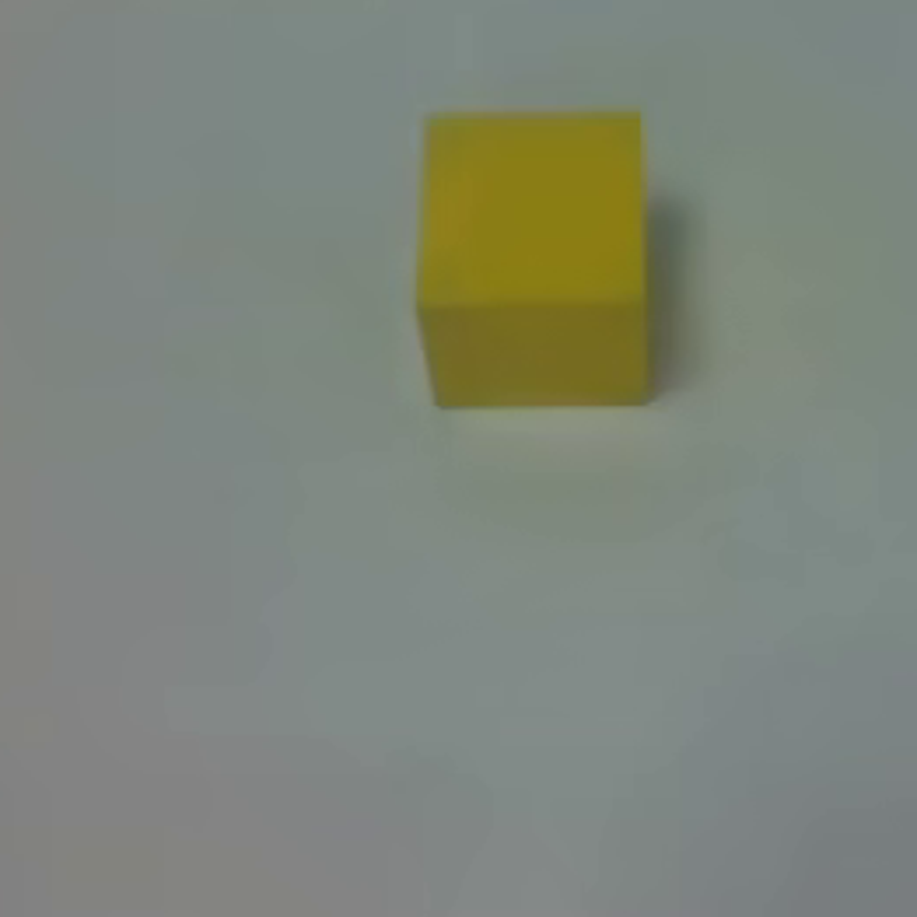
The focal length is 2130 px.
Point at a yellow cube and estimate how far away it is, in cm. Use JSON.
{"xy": [530, 215], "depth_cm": 35.9}
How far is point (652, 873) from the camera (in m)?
0.34
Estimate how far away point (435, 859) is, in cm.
33.7
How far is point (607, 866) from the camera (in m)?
0.34
